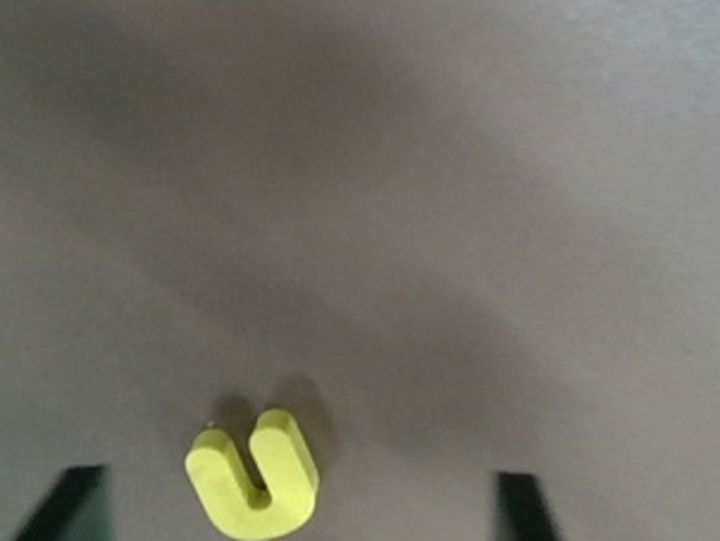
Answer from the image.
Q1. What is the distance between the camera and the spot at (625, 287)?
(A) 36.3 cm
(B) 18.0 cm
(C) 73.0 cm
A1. B

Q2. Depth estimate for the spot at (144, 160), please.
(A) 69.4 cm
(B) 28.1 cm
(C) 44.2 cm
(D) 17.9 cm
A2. D

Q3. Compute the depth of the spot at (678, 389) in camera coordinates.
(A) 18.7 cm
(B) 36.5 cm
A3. A

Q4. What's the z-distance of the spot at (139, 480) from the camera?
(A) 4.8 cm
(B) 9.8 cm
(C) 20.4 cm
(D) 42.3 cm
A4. C

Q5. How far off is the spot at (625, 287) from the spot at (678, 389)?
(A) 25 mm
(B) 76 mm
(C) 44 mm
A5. A

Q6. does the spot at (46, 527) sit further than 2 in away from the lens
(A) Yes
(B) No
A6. A

